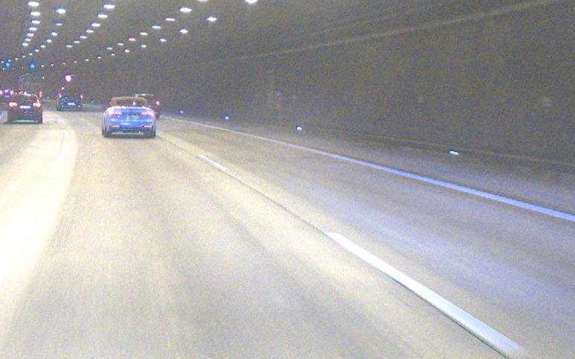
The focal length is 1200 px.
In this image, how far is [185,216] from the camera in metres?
15.2

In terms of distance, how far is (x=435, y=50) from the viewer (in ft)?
120

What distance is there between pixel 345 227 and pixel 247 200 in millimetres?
3443

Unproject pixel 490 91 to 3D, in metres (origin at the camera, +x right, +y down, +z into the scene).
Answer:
(5.21, -2.19, 31.67)

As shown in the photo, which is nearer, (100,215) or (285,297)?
(285,297)

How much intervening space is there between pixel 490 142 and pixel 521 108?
91.8 inches

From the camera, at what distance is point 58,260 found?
11.1m

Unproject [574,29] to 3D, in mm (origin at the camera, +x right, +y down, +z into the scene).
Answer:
(6094, -3074, 26235)

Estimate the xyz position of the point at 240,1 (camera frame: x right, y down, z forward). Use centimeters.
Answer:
(-181, -649, 4560)

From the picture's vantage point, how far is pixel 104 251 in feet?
37.9

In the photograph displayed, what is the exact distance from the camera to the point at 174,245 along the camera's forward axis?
40.6 feet

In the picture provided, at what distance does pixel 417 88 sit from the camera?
3831 cm

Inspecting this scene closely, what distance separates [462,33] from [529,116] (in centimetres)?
571

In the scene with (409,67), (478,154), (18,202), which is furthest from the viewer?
(409,67)

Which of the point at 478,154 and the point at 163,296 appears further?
the point at 478,154

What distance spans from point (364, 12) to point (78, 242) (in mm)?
33998

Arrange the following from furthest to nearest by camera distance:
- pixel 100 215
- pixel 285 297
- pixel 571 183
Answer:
pixel 571 183, pixel 100 215, pixel 285 297

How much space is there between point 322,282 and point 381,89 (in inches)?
1289

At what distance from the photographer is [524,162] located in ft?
87.8

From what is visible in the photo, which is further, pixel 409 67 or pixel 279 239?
pixel 409 67

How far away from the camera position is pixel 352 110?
46816 millimetres

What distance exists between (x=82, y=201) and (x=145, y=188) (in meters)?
2.52

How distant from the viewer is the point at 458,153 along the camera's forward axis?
30901mm
